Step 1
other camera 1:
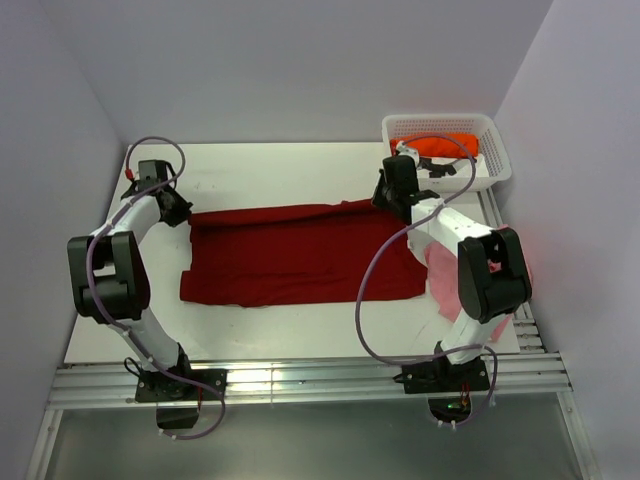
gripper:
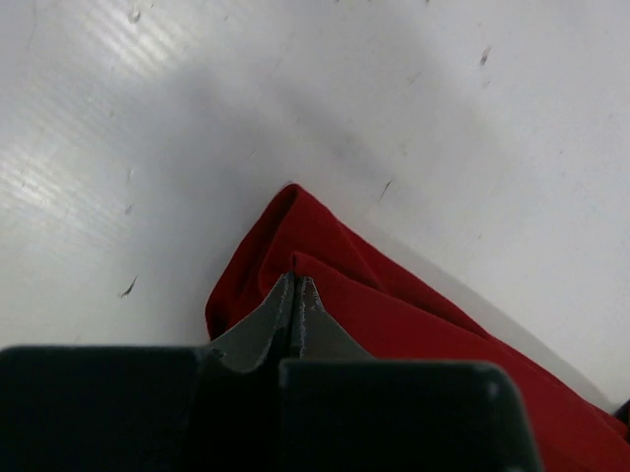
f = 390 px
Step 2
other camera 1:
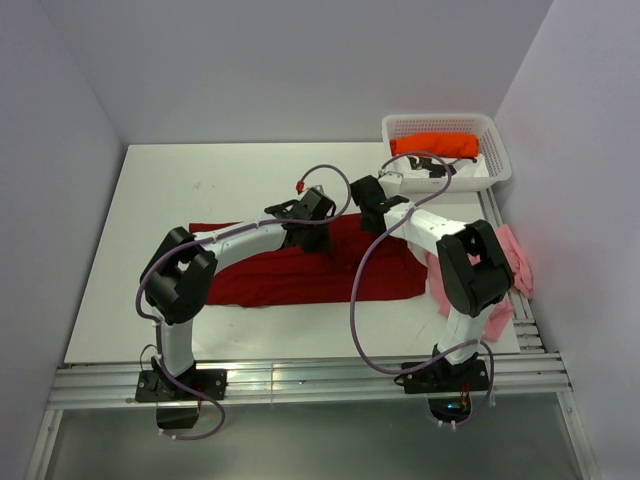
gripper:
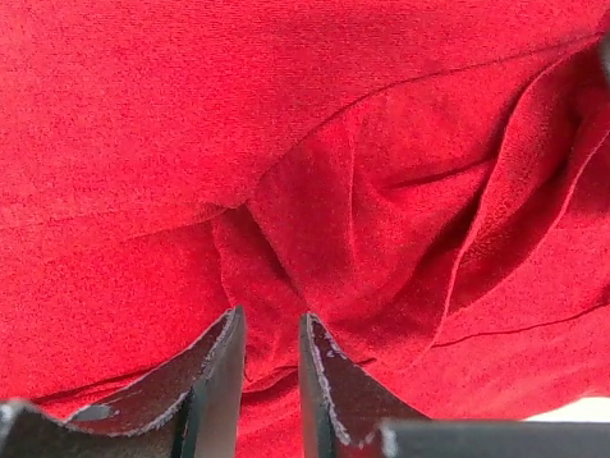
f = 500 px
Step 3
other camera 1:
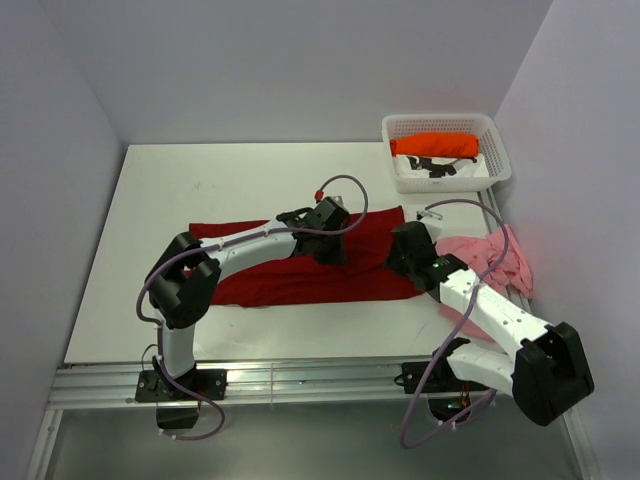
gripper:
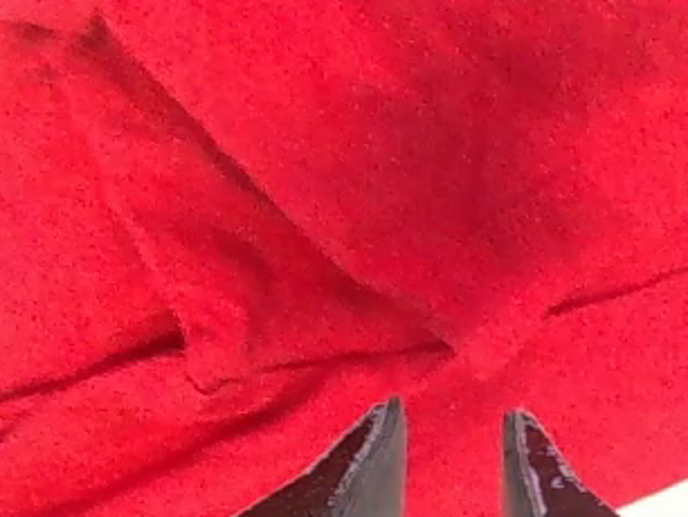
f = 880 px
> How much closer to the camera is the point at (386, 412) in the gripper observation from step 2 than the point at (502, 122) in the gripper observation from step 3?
10.2 centimetres
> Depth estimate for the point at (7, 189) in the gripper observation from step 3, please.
around 17.4 centimetres
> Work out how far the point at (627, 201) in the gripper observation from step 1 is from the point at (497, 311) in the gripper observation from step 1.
around 13.2 centimetres
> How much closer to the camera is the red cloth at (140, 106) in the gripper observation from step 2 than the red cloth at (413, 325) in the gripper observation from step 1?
7.8 centimetres
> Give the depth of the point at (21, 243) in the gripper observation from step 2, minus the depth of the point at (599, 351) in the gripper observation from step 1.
-18.5 centimetres
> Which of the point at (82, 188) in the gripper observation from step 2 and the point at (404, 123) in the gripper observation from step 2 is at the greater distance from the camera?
the point at (404, 123) in the gripper observation from step 2
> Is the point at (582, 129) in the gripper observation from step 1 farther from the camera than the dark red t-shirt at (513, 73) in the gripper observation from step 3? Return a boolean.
true
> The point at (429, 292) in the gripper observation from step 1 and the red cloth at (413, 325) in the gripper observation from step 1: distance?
around 2.4 centimetres
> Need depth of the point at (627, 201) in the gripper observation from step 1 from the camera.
around 28.9 centimetres
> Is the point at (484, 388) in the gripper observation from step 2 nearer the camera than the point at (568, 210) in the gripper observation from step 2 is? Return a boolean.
false
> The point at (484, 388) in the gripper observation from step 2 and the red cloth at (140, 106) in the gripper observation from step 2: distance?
around 21.7 centimetres
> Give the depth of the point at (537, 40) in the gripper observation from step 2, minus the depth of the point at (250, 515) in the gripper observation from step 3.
10.6 centimetres
